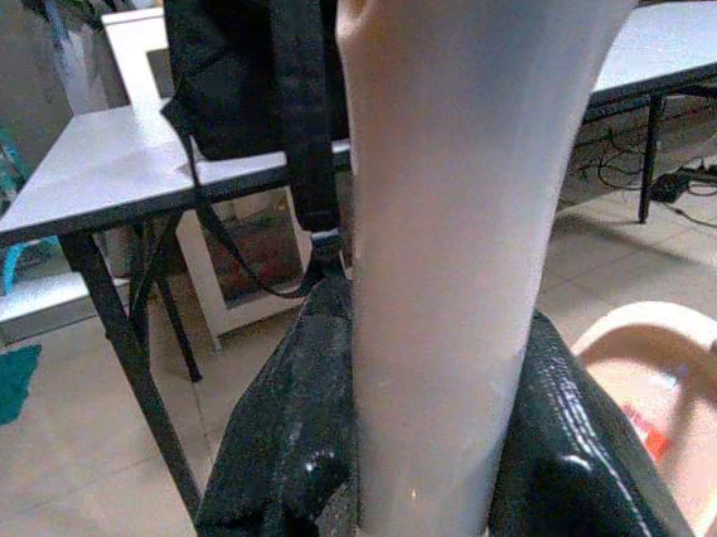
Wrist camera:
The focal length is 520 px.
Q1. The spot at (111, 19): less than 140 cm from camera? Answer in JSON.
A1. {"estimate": true}

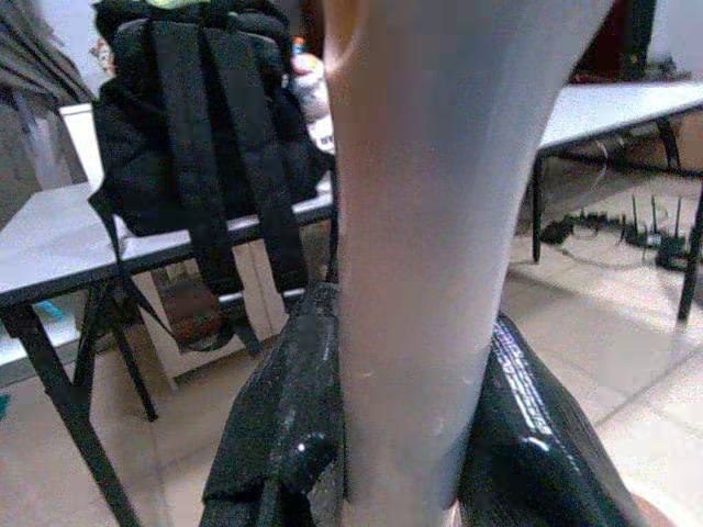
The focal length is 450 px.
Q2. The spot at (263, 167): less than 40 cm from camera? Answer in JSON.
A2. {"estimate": false}

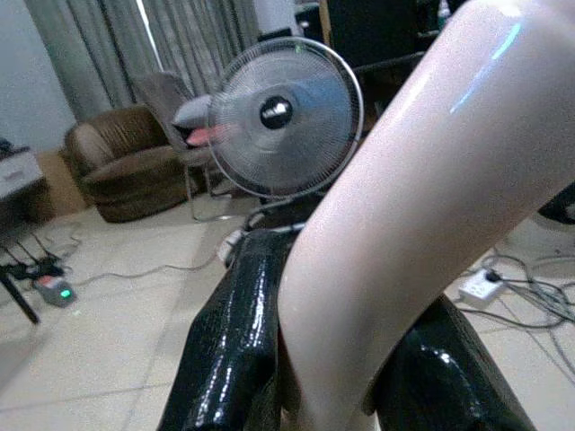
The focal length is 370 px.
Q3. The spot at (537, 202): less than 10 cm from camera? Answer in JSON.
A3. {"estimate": true}

